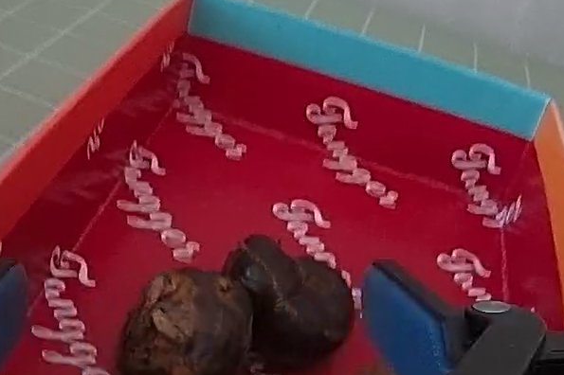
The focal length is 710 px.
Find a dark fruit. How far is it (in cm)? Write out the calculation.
Pixel: (184, 347)
Edge pixels: (135, 308), (237, 369)
Apparent size = √((237 - 135)² + (369 - 308)²) = 119 px
Real size ≈ 3.1 cm
Distance = focal length · real size / apparent size = 710 · 3.1 / 119 = 18.5 cm
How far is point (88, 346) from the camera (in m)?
0.205
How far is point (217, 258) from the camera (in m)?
0.247
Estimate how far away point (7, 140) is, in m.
0.289
